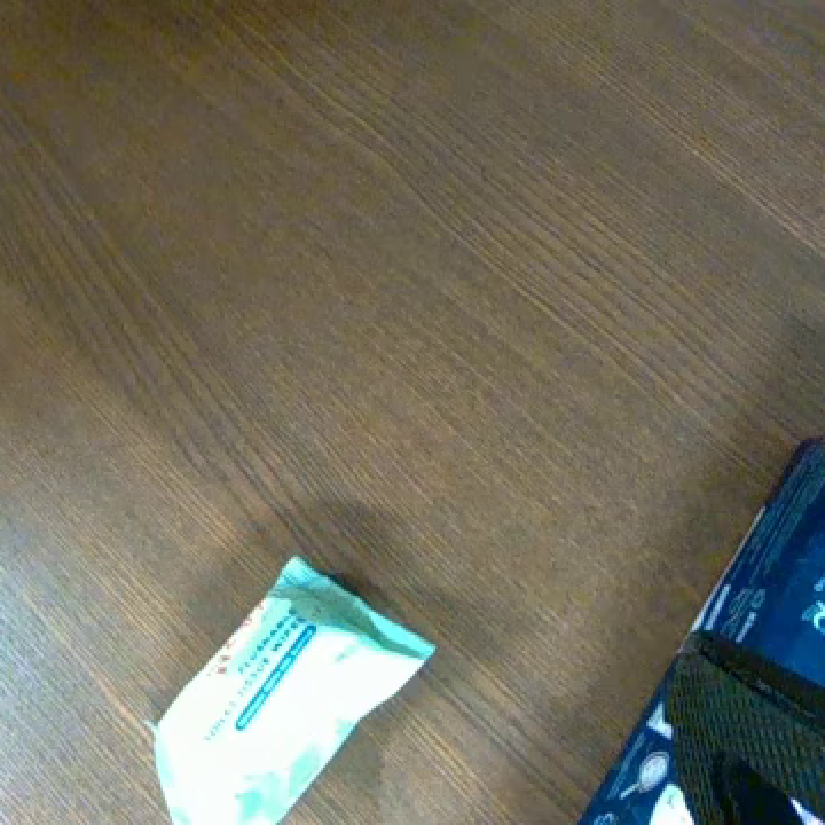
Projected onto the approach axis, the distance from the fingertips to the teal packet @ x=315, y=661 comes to 0.146 metres.
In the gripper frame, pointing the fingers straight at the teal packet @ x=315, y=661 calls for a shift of 0.003 metres right and 0.141 metres down.
